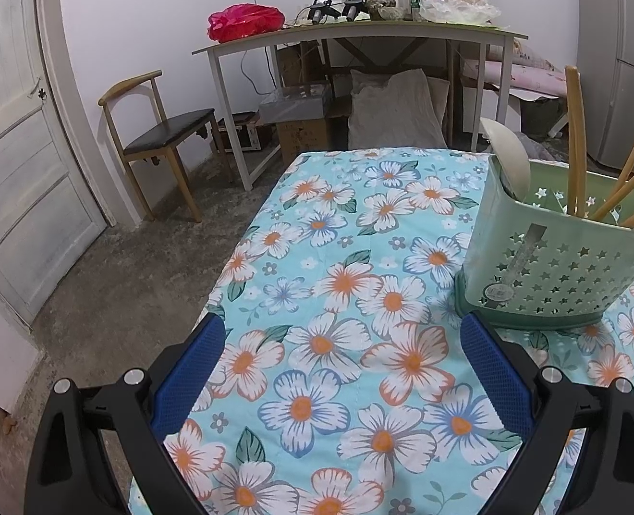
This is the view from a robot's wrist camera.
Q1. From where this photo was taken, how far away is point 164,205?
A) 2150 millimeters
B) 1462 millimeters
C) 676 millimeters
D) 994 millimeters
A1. B) 1462 millimeters

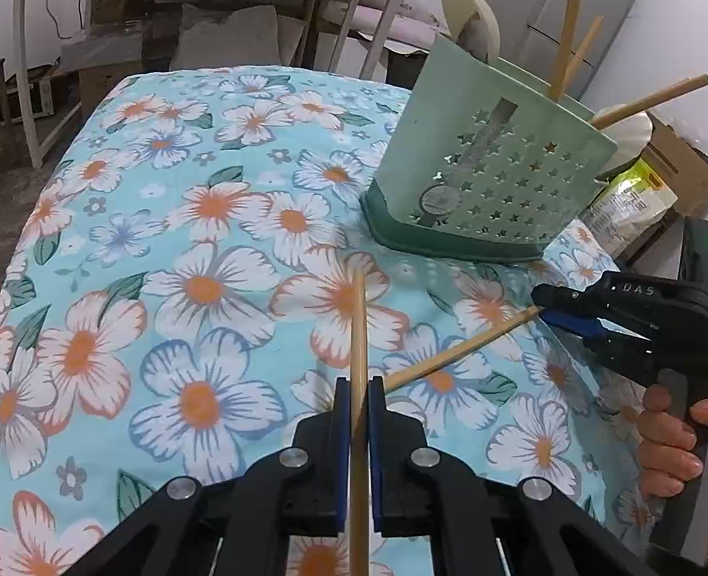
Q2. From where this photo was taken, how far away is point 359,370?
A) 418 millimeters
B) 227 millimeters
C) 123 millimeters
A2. C) 123 millimeters

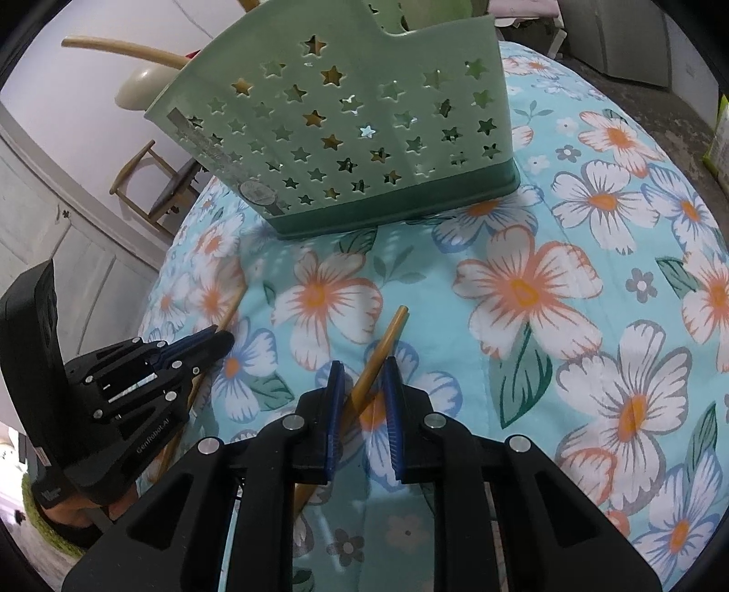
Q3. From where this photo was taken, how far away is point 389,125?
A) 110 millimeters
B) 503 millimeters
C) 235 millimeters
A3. A) 110 millimeters

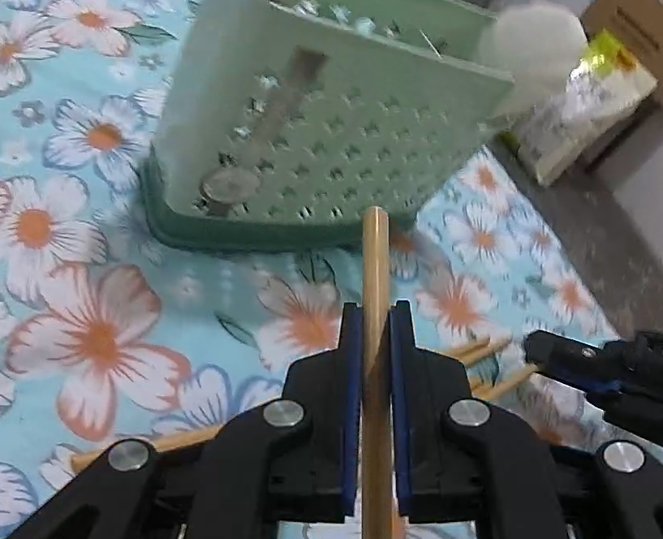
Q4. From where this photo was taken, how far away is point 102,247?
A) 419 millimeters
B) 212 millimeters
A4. B) 212 millimeters

